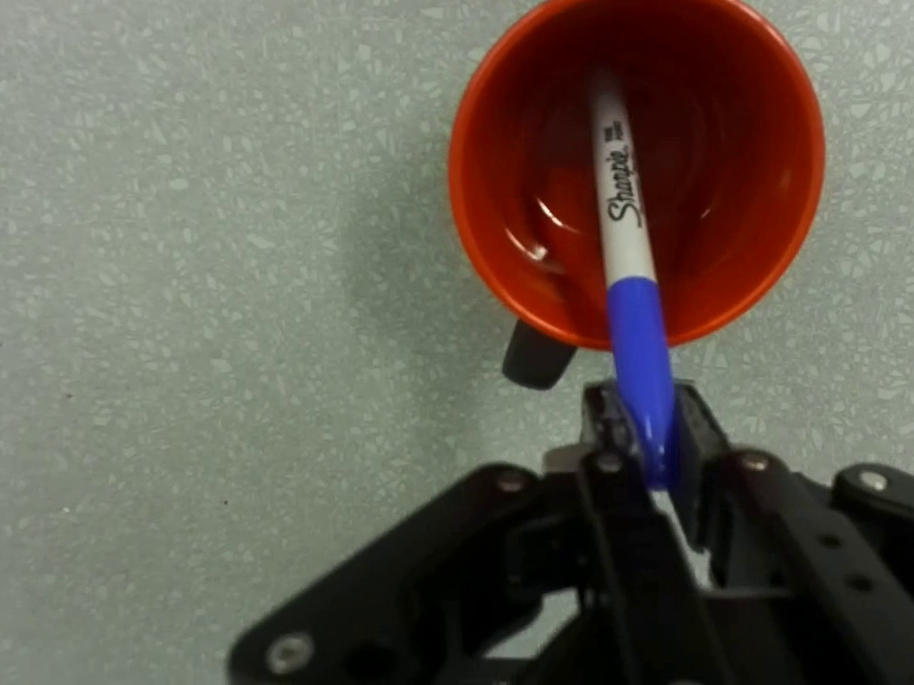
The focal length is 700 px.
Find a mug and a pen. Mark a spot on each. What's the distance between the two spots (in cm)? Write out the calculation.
Mug: at (740, 191), depth ≈ 19.8 cm
Pen: at (636, 304), depth ≈ 17.3 cm
Offset across the image ≈ 4.8 cm
Depth offset = 19.8 - 17.3 = 2.5 cm
Straight-line distance = sqrt(offset across the image^2 + depth offset^2) = sqrt(4.8^2 + 2.5^2) = 5.4 cm
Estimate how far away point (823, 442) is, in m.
0.28
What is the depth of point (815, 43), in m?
0.23
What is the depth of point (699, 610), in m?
0.08
